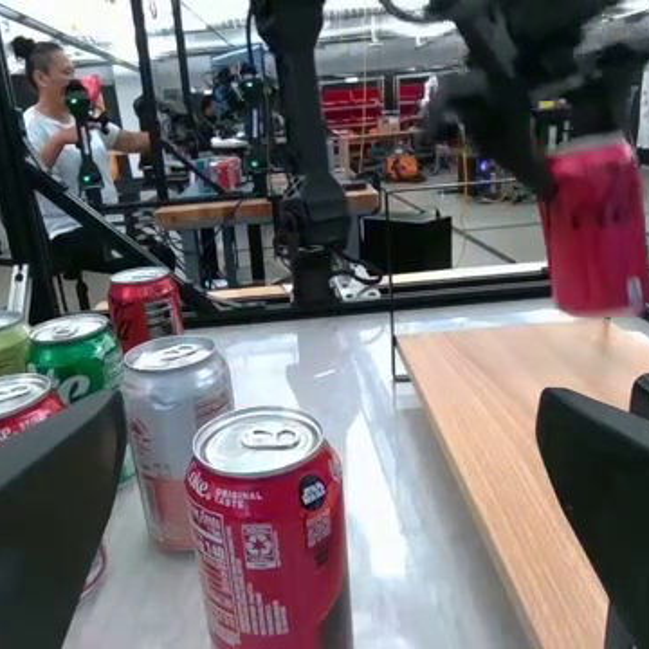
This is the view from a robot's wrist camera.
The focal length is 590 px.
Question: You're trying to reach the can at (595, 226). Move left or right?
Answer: Right

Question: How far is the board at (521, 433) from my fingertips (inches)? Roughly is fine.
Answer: About 12 inches

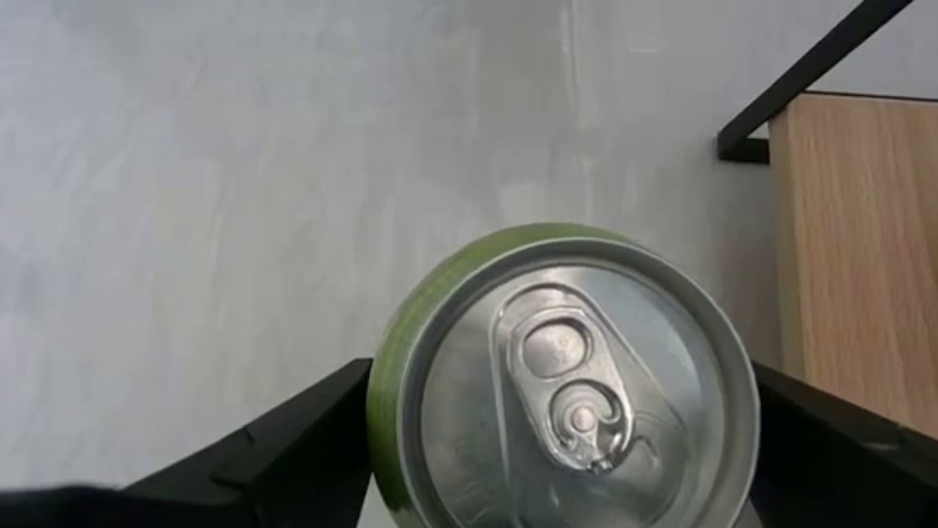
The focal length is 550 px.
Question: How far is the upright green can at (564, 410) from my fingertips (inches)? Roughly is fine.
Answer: About 1 inch

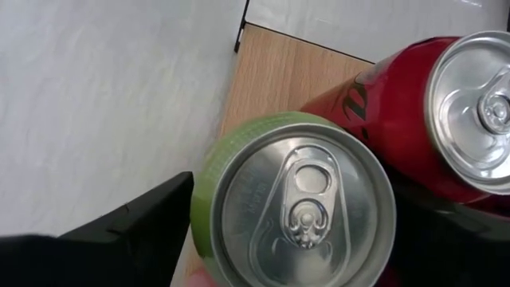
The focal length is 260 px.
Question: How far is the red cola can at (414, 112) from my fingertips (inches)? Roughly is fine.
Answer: About 2 inches

